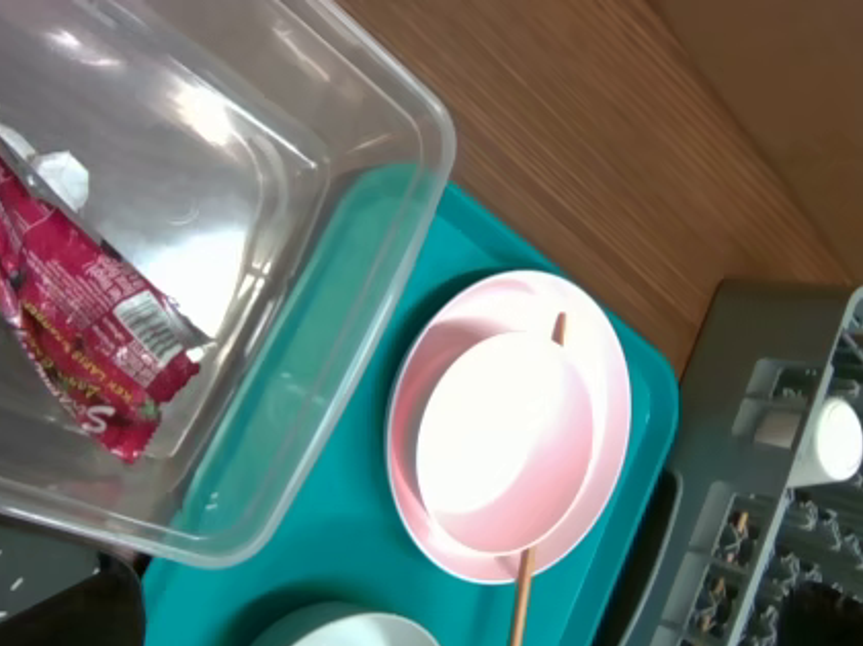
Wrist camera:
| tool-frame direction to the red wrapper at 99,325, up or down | down |
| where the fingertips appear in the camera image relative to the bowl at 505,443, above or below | below |
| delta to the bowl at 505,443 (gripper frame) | right: 25 mm, down: 145 mm, forward: 273 mm |
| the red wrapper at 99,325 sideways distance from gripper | left: 144 mm |
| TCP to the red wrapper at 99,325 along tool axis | 173 mm |
